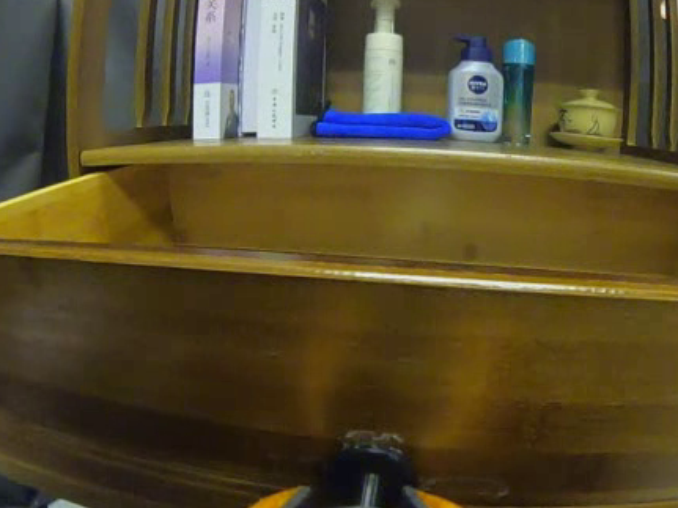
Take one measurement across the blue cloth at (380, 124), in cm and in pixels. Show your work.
Real span ≈ 13.2 cm
Edge pixels: (317, 123), (449, 126)
Apparent span = sqrt((449 - 317)^2 + (126 - 123)^2) = 132 px
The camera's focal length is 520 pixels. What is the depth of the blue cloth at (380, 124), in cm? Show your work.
Depth = focal length * real span / apparent span = 520 * 13.2 / 132 = 52.0 cm
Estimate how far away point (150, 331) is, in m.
0.143
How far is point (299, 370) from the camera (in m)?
0.145
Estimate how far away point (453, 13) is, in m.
0.573
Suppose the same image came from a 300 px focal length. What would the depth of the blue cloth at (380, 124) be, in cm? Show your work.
Depth = focal length * real span / apparent span = 300 * 13.2 / 132 = 30.0 cm
